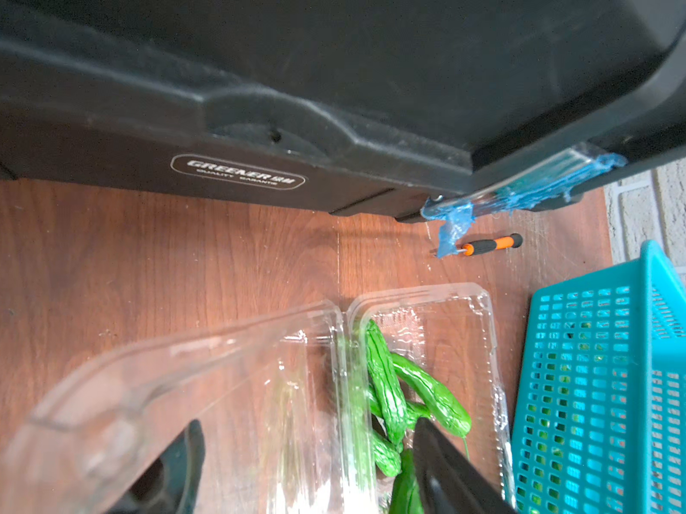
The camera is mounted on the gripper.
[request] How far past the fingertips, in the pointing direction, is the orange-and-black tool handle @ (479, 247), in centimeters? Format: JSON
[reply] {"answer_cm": 20}
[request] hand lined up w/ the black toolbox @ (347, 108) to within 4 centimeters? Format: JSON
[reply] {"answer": false}
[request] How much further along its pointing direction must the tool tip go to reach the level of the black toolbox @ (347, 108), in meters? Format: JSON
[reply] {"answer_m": 0.03}
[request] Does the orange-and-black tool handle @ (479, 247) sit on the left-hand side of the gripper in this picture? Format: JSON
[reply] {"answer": false}
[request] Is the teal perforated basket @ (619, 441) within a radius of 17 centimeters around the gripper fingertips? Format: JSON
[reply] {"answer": false}
